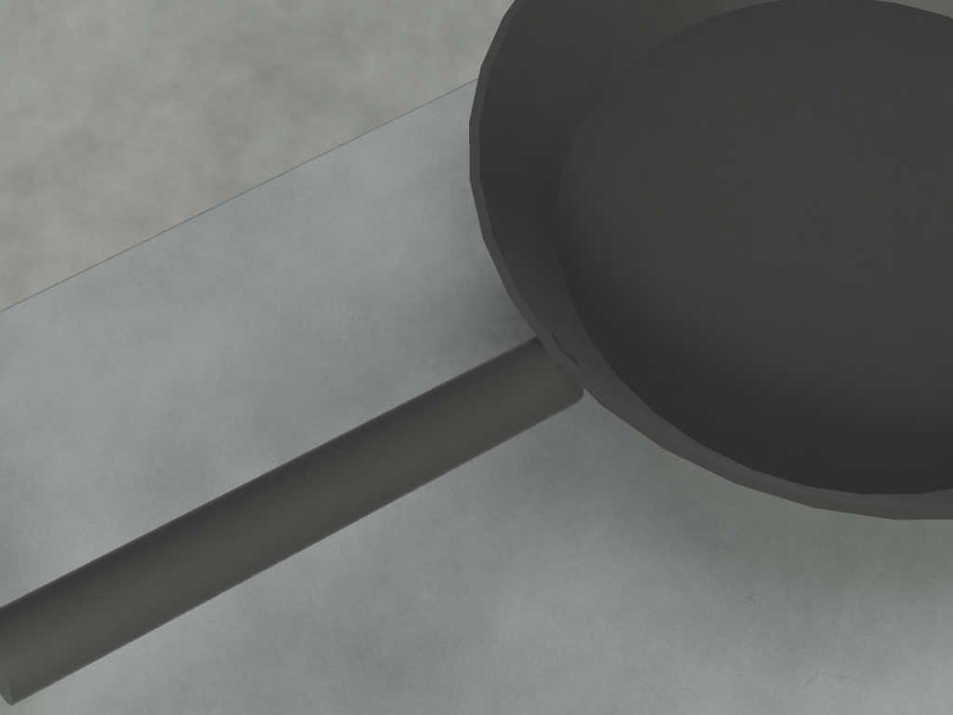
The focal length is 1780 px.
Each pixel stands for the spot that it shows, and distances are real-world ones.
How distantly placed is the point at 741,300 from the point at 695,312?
0.015 metres

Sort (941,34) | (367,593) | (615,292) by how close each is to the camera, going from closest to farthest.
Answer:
(367,593), (615,292), (941,34)

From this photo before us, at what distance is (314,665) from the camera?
0.489 m

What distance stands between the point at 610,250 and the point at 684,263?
0.076 feet

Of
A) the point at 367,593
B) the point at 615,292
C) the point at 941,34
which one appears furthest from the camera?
the point at 941,34

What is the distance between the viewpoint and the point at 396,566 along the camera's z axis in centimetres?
50.4

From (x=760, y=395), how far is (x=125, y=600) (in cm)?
20.0

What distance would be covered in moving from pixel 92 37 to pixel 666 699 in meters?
1.259

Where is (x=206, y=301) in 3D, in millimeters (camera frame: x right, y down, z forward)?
(-83, -17, 548)

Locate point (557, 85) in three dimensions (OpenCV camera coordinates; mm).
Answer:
(26, -86, 565)

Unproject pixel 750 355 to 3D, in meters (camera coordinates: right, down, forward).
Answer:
(0.082, -0.001, 0.532)

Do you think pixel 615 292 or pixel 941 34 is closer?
pixel 615 292

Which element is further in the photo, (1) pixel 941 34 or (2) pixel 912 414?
(1) pixel 941 34

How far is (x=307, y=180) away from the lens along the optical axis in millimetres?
571

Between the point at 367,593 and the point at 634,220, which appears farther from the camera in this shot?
the point at 634,220

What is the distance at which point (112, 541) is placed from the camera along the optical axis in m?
0.508

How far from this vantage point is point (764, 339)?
0.535 meters

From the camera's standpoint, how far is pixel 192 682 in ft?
1.598

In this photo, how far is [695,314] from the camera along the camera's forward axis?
54.0 cm

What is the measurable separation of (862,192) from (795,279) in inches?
1.59

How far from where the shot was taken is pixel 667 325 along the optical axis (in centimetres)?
53.8

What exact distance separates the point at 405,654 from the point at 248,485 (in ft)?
0.242

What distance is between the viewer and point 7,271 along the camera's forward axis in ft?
4.886
